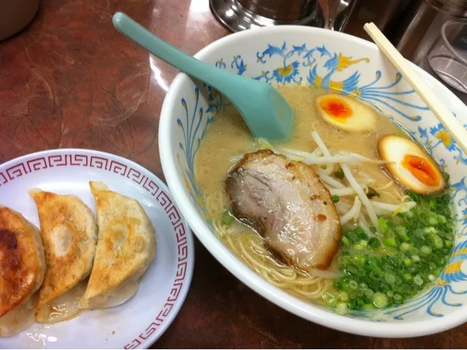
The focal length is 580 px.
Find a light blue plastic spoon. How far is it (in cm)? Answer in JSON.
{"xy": [231, 85], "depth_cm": 37.4}
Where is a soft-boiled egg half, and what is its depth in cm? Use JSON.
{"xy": [411, 164], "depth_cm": 41.6}
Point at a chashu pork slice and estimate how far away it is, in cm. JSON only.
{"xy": [285, 208], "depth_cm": 36.2}
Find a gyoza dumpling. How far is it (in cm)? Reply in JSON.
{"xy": [64, 254], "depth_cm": 35.3}
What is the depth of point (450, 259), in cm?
37.1
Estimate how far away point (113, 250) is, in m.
0.35
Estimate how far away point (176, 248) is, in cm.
37.5
